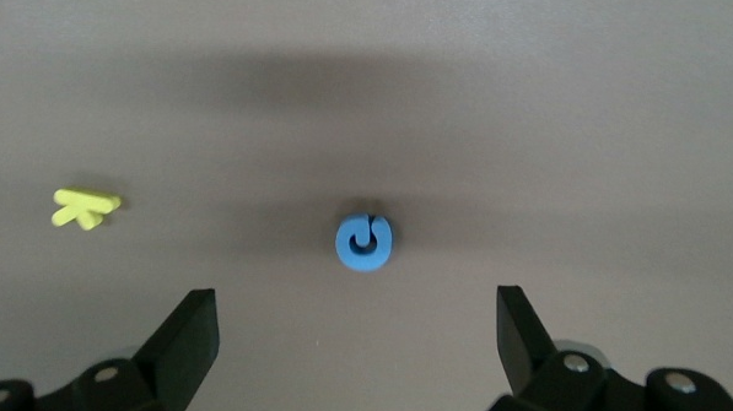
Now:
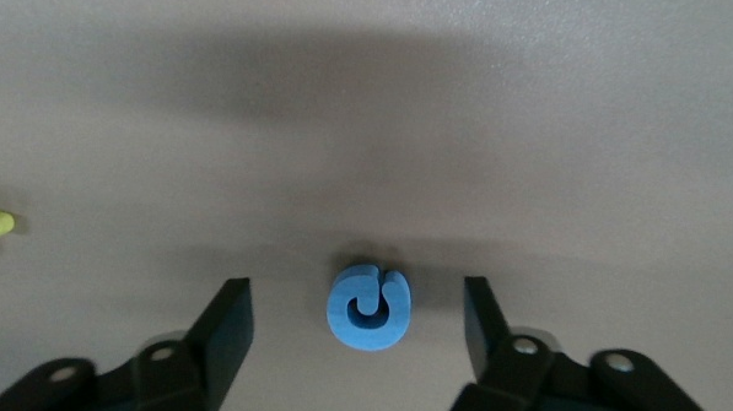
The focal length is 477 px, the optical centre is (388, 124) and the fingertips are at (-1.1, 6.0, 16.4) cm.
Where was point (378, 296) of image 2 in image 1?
[369, 233]
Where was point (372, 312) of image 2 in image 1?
[366, 244]
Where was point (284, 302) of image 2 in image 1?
[303, 237]
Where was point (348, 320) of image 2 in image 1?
[350, 250]
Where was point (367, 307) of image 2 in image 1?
[362, 240]
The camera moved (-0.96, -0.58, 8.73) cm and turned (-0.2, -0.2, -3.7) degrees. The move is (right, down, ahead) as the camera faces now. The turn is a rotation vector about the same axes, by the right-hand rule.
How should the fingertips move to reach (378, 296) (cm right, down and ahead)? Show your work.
In image 1: (369, 233)
Lens distortion: small
Corrected for the turn = (369, 233) rotated by (0.2, 0.2, 3.7) degrees = (364, 230)
Parallax in y = 230 - 296 = -66 px
Pixels from centre = 230 - 124 = 106 px
Depth = (focal length * move down - pixels from centre * move ahead) / parallax = (477 * (-0.58) - 106 * 8.73) / (-66) = (-276.66 - 925.38) / (-66) = -1202.04 / (-66) = 18.2 cm
Right of the camera = (x - centre x) * depth / focal length = (378 - 388) * 18.2 / 477 = -0.4 cm
Down from the camera = (y - centre y) * depth / focal length = (296 - 124) * 18.2 / 477 = 6.6 cm
From the fingertips = (right, down, depth) - fingertips = (-0.4, 6.6, 18.2) - (-1.1, 6.0, 16.4) = (0.7, 0.6, 1.8) cm
Between the fingers? no
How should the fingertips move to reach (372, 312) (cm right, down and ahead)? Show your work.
In image 1: (366, 244)
Lens distortion: small
Corrected for the turn = (366, 244) rotated by (0.2, 0.2, 3.7) degrees = (360, 241)
Parallax in y = 241 - 312 = -71 px
Pixels from centre = 241 - 124 = 117 px
Depth = (focal length * move down - pixels from centre * move ahead) / parallax = (477 * (-0.58) - 117 * 8.73) / (-71) = (-276.66 - 1021.41) / (-71) = -1298.07 / (-71) = 18.3 cm
Right of the camera = (x - centre x) * depth / focal length = (372 - 388) * 18.3 / 477 = -0.6 cm
Down from the camera = (y - centre y) * depth / focal length = (312 - 124) * 18.3 / 477 = 7.2 cm
From the fingertips = (right, down, depth) - fingertips = (-0.6, 7.2, 18.3) - (-1.1, 6.0, 16.4) = (0.5, 1.2, 1.9) cm
Between the fingers? no
